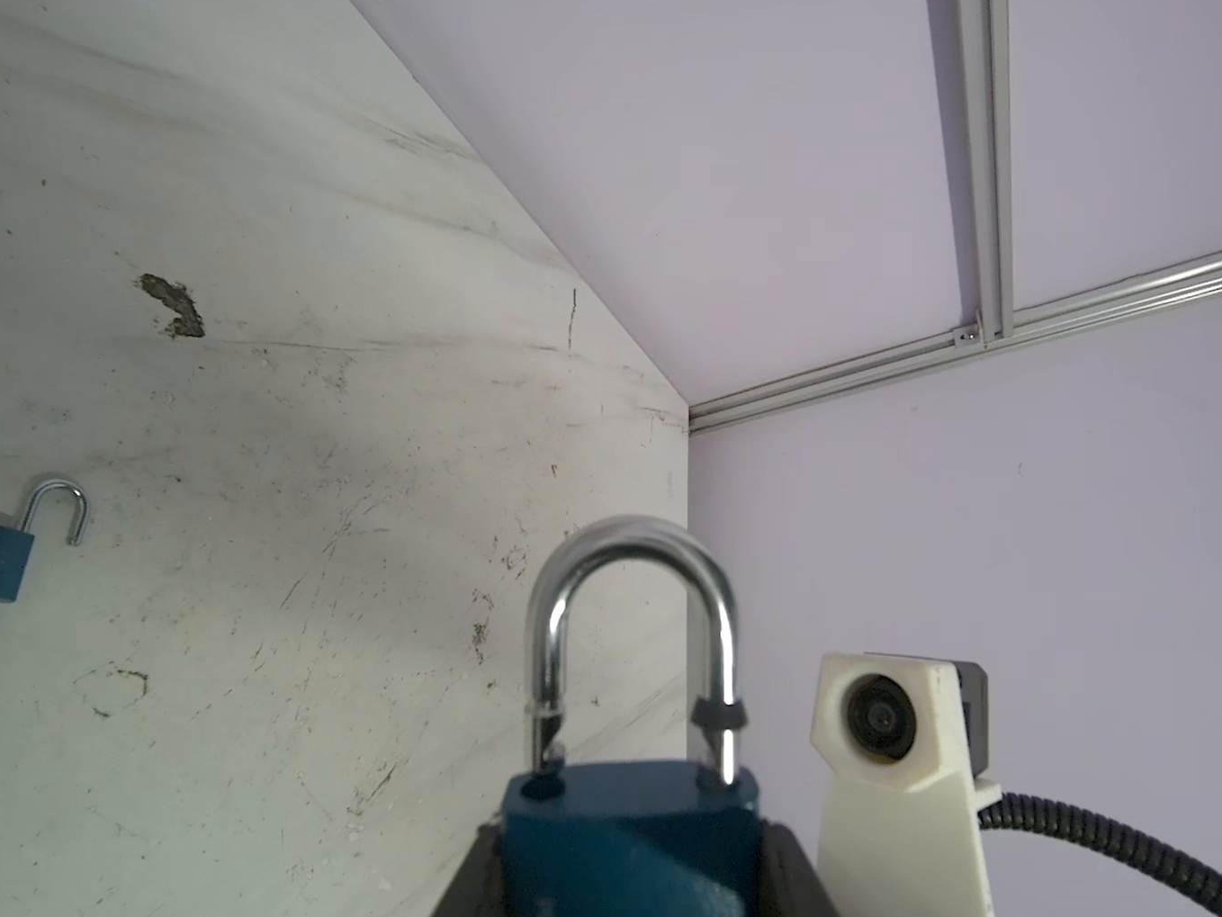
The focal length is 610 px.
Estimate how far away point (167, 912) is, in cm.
25.8
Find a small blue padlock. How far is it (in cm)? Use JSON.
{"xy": [631, 844], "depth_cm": 8.3}
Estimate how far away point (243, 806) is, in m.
0.289
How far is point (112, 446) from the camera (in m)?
0.266
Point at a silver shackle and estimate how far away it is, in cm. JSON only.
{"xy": [625, 536], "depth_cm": 9.2}
